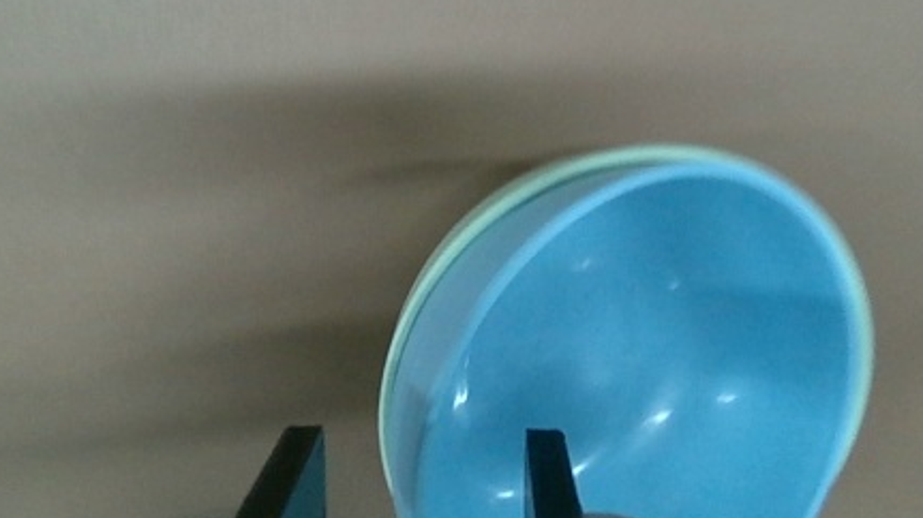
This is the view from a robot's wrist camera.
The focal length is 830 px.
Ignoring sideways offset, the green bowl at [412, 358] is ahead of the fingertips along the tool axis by three centimetres.
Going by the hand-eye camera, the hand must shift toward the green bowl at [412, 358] up.
